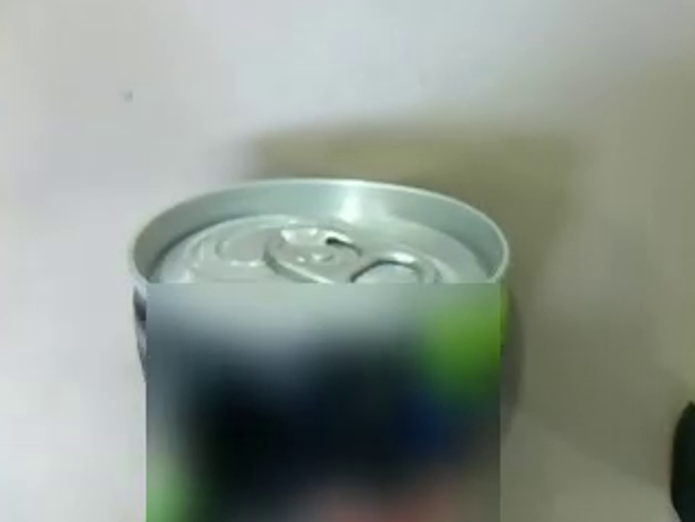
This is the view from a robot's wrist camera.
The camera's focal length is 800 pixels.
Query: Check whether the distance from the camera to the surface at <71, 186> exceeds 6 centimeters.
Result: Yes
Query: From this vantage point, how far off is the surface at <23, 419>? (in cm)
Result: 16.7
Query: What distance separates the surface at <625, 368> from the camera? (in cm)
Result: 13.0
Query: How long would a straight line from the surface at <541, 60> to the surface at <246, 286> be? (in cm)
Result: 5.3
Query: Which of these two is further from the camera: the surface at <111, 361>, the surface at <541, 60>?
Result: surface at <111, 361>
Query: How far away from the viewer does the surface at <246, 286> sit? (in cm)
Result: 10.9
Query: What's the depth of the surface at <592, 297> in this frame? (in cm)
Result: 12.6
